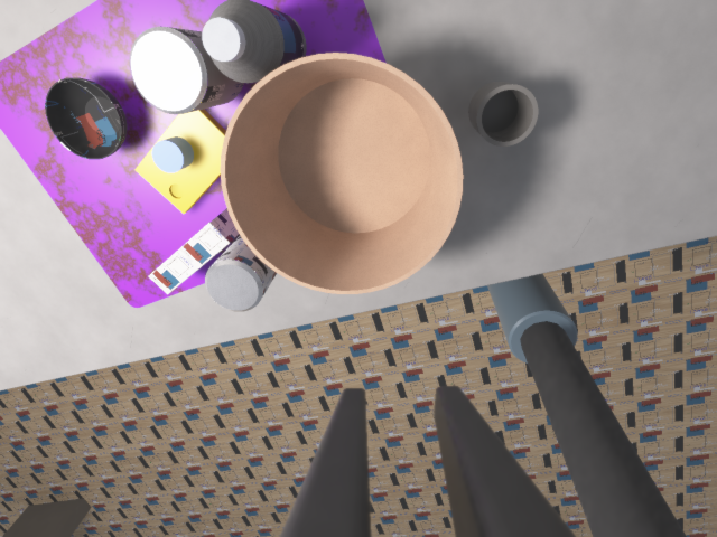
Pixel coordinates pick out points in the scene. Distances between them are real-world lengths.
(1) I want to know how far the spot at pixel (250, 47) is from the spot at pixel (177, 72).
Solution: 8.7 centimetres
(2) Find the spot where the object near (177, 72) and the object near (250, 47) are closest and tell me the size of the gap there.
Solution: 0.9 centimetres
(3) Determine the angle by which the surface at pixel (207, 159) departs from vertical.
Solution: 90°
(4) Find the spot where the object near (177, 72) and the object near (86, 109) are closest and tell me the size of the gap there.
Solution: 7.5 centimetres
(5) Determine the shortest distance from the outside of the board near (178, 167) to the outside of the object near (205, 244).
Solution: 3.0 centimetres
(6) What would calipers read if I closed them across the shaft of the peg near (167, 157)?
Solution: 3.7 centimetres
